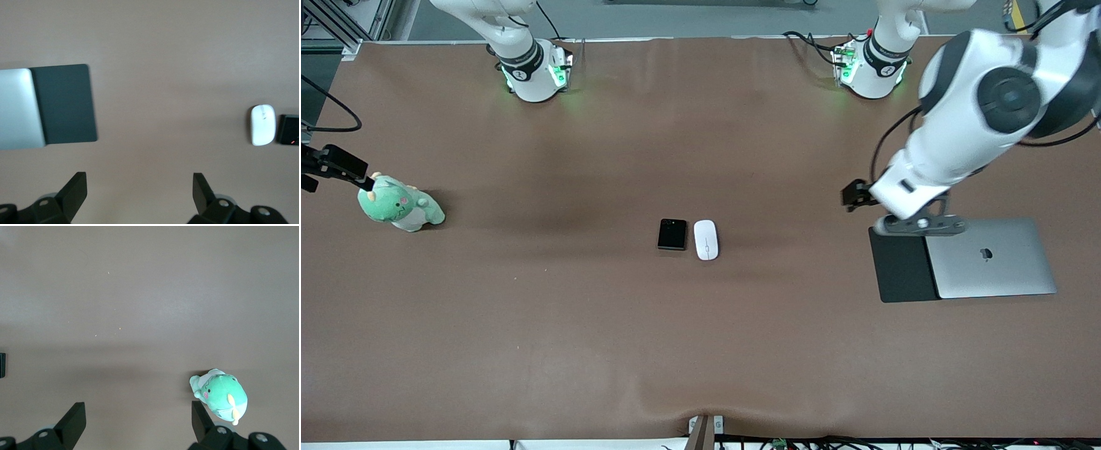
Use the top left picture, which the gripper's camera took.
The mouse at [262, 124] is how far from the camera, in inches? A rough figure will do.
Roughly 18 inches.
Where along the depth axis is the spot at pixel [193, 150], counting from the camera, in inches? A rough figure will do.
Roughly 20 inches.
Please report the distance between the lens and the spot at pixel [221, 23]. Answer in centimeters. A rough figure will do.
Roughly 44 centimeters.
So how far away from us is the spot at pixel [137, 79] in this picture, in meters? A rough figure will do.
Roughly 0.46 meters.
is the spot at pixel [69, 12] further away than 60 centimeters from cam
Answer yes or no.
No.
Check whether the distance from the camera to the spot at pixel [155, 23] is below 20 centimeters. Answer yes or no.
No.
